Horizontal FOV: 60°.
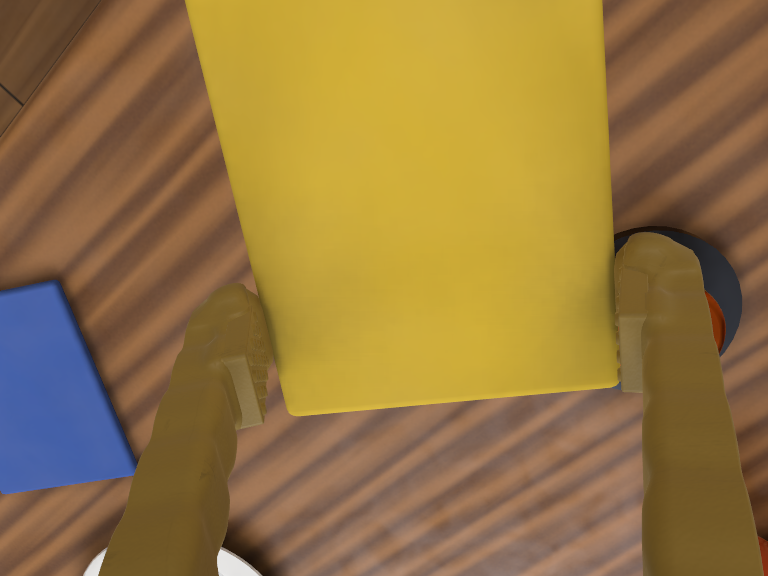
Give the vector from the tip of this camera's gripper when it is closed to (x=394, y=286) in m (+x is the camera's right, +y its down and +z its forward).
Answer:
(-0.011, -0.004, -0.008)

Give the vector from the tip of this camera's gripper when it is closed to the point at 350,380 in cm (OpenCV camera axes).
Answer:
(-2.2, 2.1, 0.3)

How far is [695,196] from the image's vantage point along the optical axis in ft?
1.051

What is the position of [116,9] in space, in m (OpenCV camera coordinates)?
(-0.127, -0.132, 0.313)

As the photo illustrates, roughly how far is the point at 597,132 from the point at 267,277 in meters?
0.086

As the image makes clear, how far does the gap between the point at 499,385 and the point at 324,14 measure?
0.326ft

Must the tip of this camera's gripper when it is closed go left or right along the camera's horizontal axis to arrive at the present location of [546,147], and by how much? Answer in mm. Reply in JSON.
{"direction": "right", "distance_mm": 23}

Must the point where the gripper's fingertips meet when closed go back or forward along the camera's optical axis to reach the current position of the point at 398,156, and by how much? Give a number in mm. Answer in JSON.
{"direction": "back", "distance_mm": 20}

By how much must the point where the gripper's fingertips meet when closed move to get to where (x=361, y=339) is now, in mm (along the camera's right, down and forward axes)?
(-19, 9, -2)

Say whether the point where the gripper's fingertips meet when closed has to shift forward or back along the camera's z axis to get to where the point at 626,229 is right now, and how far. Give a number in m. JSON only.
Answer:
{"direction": "forward", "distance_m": 0.156}

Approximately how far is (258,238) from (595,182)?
81 millimetres

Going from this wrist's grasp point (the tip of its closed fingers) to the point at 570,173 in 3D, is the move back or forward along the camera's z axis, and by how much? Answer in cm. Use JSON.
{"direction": "back", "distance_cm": 2.3}

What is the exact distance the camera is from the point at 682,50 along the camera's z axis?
29.7 cm

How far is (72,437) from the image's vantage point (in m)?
0.397

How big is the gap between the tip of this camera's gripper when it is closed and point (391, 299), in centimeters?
1.3

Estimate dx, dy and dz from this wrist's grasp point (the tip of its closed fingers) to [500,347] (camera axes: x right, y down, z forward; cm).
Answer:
(1.6, 1.1, -0.5)

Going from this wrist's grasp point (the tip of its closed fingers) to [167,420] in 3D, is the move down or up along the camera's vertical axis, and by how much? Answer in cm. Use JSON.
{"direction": "down", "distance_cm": 2.0}

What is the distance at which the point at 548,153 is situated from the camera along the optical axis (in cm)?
14.9

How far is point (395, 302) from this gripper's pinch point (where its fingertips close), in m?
0.012

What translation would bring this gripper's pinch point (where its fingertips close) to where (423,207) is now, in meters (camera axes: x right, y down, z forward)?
(-0.004, -0.023, -0.016)
